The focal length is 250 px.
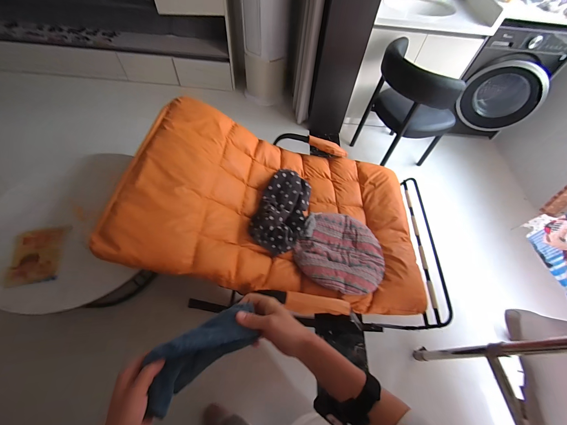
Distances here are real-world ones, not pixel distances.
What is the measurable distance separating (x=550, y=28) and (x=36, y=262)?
2995mm

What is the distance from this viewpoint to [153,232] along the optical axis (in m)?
0.84

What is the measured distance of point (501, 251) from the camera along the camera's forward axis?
1.43 metres

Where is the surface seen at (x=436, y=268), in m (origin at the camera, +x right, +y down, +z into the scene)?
(0.759, 0.276, 1.229)

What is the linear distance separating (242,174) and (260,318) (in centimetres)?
92.8

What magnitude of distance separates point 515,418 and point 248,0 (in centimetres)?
251.5

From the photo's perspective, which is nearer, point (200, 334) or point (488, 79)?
point (200, 334)

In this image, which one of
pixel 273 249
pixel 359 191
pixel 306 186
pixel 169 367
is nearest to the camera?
pixel 169 367

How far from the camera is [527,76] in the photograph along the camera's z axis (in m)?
1.74

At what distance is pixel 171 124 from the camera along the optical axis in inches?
43.13

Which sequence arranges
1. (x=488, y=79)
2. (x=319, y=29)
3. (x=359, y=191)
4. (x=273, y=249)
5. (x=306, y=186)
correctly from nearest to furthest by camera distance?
(x=273, y=249), (x=306, y=186), (x=359, y=191), (x=319, y=29), (x=488, y=79)

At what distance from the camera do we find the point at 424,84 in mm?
1453

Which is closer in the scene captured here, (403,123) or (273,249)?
(273,249)

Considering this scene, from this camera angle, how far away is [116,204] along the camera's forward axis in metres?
0.86

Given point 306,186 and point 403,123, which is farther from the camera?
point 403,123

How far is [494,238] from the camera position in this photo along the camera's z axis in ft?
4.84

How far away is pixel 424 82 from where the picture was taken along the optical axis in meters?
1.45

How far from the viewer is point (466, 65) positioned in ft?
5.58

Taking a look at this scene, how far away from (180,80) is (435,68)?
218.0cm

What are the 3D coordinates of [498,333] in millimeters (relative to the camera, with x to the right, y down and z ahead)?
(1171, 658, 1350)

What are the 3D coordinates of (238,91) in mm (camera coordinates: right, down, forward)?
(-445, -1179, 2426)

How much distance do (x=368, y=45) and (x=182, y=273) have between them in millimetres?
1724

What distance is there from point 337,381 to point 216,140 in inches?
41.79
